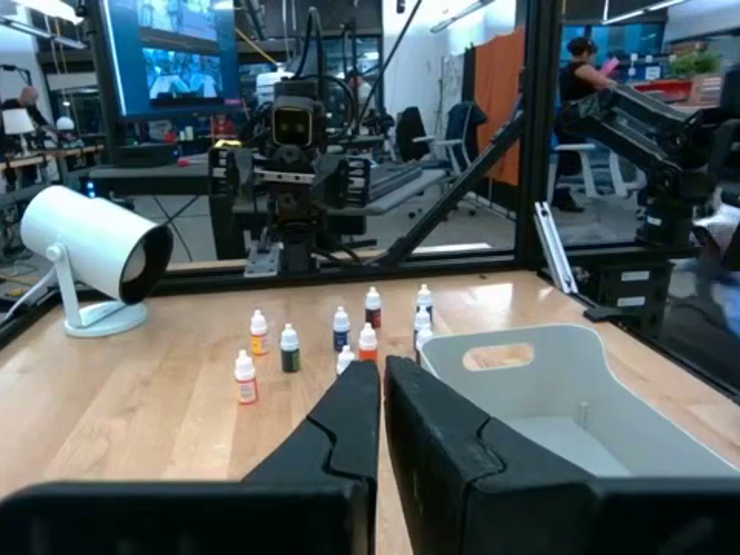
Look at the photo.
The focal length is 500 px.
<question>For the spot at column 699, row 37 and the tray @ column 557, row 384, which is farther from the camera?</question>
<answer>the spot at column 699, row 37</answer>
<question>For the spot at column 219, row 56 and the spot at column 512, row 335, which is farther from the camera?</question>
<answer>the spot at column 219, row 56</answer>
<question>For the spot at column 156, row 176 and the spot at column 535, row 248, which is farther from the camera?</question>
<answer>the spot at column 156, row 176</answer>
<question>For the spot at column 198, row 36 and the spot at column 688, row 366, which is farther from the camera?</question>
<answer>the spot at column 198, row 36</answer>
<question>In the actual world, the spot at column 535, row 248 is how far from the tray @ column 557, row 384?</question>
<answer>approximately 37.8 cm</answer>
